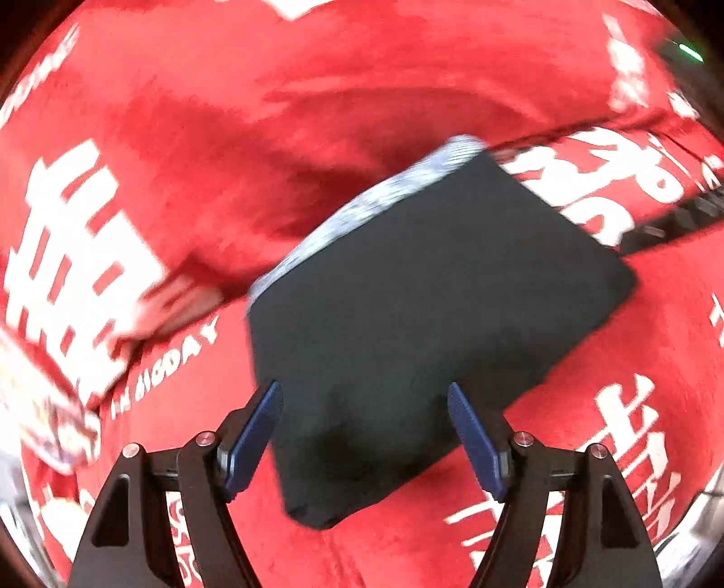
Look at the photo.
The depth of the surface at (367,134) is 9.4 inches.
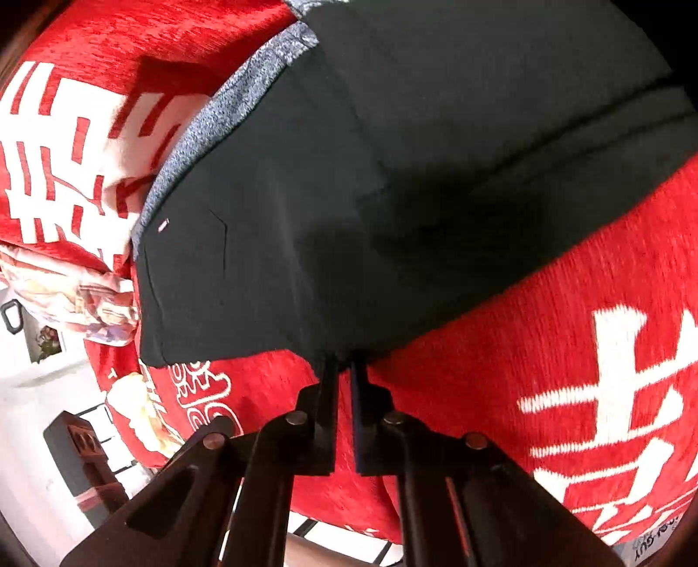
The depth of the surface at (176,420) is 14.9 inches.
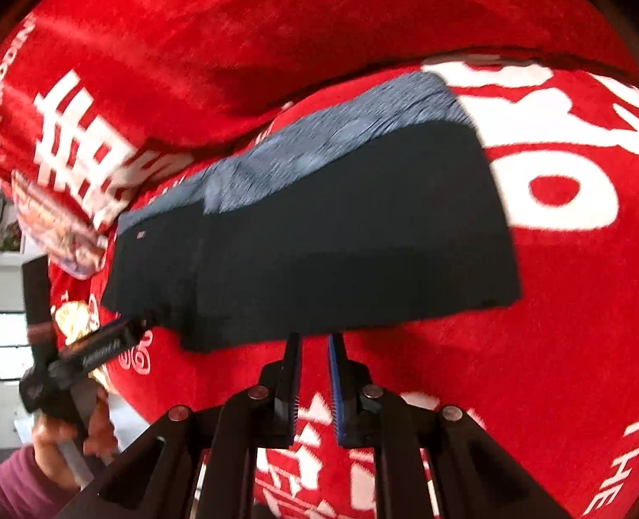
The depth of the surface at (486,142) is 5.6 inches.
